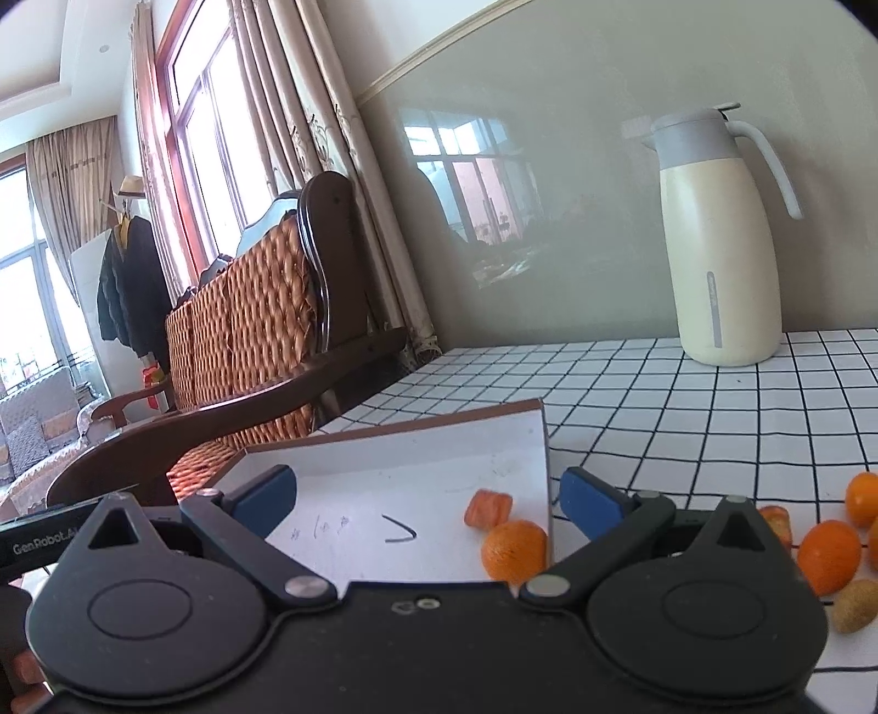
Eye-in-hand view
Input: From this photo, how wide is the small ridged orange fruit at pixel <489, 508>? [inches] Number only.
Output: 1.1
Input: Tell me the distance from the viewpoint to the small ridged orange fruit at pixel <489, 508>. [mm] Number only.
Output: 254
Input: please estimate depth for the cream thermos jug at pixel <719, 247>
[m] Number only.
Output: 0.316
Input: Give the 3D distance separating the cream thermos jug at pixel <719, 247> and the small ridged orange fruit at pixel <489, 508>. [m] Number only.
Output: 0.331
